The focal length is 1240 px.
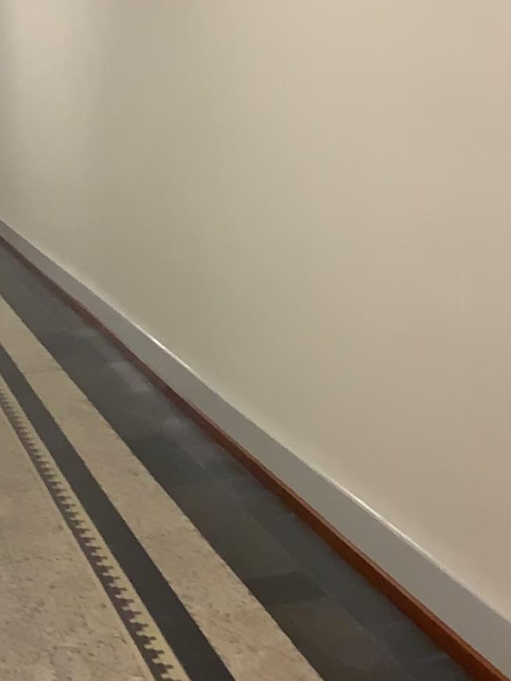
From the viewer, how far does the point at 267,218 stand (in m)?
4.16

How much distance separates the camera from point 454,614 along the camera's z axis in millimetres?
3209

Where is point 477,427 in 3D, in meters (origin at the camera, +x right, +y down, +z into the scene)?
(0.53, 0.20, 3.04)

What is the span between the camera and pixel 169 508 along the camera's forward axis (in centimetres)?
421

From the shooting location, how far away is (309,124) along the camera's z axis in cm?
377

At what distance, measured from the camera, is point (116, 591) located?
11.9 feet

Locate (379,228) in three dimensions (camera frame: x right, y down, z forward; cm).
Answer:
(34, -31, 341)

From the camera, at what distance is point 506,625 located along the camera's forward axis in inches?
117

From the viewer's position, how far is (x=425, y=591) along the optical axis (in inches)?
133

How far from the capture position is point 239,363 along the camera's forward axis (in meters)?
4.61

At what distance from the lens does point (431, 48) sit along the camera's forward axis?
9.92ft
